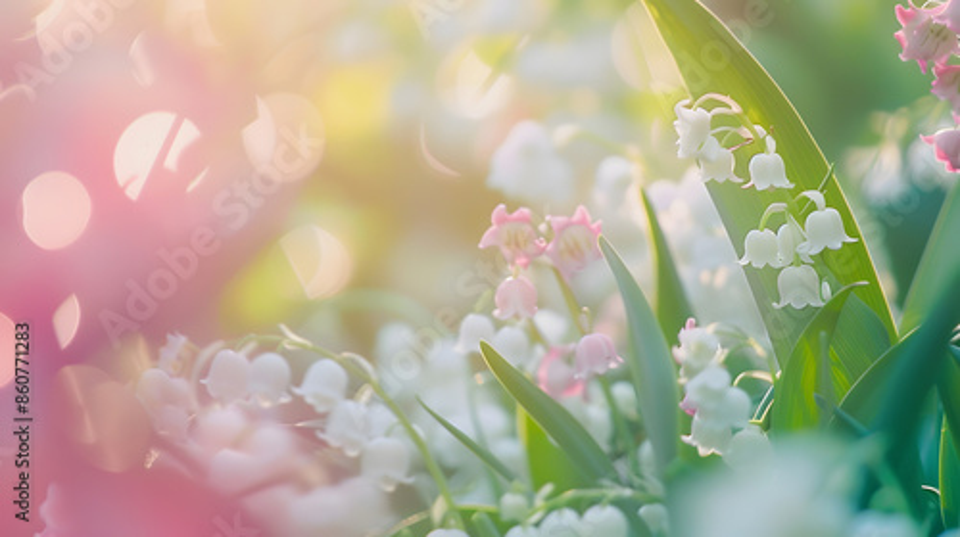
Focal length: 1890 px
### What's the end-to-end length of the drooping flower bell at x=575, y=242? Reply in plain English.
Measured along its longest side, the drooping flower bell at x=575, y=242 is about 10 millimetres.

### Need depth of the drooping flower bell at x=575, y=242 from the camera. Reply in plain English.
The distance from the camera to the drooping flower bell at x=575, y=242 is 260 millimetres.

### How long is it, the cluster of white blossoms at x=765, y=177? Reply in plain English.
Taking its longest dimension, the cluster of white blossoms at x=765, y=177 measures about 31 millimetres.

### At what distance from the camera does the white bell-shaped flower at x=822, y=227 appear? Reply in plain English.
The range from the camera to the white bell-shaped flower at x=822, y=227 is 243 millimetres.

